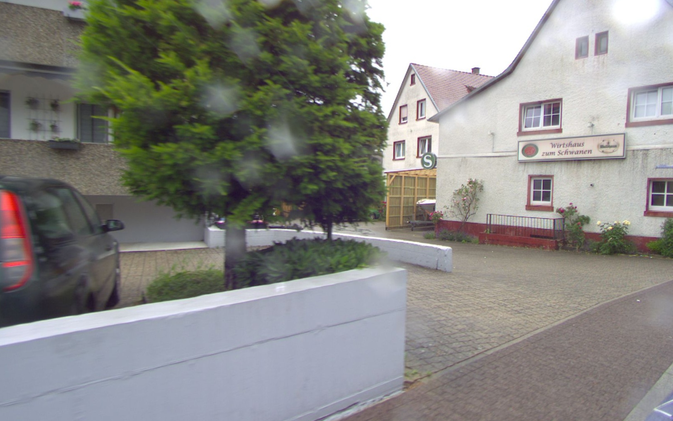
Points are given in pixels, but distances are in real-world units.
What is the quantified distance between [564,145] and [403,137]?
16.8m

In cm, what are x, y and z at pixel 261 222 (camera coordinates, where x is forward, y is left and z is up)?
(374, 69, -11)

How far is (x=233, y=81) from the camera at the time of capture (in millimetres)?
2644

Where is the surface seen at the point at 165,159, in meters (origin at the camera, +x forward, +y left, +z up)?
(2.53, 1.05, 0.30)

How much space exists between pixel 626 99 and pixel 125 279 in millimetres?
15442

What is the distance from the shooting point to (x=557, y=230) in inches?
598

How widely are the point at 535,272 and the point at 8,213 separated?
8.95 m

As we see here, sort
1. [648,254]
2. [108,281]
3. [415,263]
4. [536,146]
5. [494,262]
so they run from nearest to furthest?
1. [108,281]
2. [415,263]
3. [494,262]
4. [648,254]
5. [536,146]

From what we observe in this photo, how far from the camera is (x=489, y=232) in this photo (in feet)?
53.4

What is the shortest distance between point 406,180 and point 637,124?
11656 millimetres

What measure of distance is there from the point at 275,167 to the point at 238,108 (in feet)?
1.49

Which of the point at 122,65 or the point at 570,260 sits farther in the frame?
the point at 570,260

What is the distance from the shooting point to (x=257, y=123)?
2806mm

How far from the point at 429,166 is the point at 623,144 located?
25.4 feet

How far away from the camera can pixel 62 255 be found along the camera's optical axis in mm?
2360

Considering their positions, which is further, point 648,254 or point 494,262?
point 648,254

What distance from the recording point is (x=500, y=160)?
16820 millimetres

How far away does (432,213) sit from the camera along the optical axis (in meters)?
22.8

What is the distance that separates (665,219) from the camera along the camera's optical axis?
1290cm

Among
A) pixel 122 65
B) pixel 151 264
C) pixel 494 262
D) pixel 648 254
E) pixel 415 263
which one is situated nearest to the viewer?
pixel 122 65

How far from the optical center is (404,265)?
8466mm

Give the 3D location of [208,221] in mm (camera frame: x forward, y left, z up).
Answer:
(2714, 842, -69)

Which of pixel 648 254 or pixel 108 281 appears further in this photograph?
pixel 648 254
